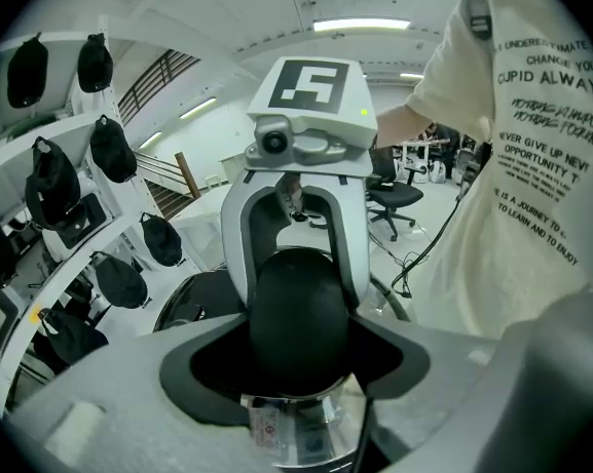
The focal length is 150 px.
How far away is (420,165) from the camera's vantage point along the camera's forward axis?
235.5cm

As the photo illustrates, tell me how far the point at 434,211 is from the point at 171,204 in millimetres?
5219

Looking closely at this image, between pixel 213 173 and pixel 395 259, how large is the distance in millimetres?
4663

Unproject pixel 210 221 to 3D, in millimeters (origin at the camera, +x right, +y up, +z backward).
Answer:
(-609, 110, -1018)

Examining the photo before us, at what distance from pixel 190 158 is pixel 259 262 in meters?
5.21

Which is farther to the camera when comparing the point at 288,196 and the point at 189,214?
the point at 189,214

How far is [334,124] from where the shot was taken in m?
0.09

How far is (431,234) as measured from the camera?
54.44 inches

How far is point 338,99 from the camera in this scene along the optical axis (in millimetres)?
83

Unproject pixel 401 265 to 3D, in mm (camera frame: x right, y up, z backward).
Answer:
(912, -250, -1191)

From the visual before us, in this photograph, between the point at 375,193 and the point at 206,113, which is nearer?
the point at 375,193

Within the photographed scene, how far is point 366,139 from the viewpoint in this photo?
0.10 meters

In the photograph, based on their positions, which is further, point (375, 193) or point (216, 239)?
point (216, 239)

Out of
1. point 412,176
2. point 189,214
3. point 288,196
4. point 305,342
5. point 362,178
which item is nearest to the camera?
point 305,342

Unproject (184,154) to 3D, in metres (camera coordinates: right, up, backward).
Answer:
(-3.243, 2.390, -3.643)

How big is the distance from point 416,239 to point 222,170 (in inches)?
179.27

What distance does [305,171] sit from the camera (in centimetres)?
11.2

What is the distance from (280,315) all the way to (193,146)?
5183 millimetres

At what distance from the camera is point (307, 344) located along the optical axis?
77 mm

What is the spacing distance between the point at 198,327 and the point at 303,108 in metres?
0.15

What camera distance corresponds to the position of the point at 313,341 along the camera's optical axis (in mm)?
78

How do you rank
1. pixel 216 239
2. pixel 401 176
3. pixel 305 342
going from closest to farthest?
pixel 305 342 → pixel 216 239 → pixel 401 176

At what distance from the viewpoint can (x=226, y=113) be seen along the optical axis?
312.9 centimetres
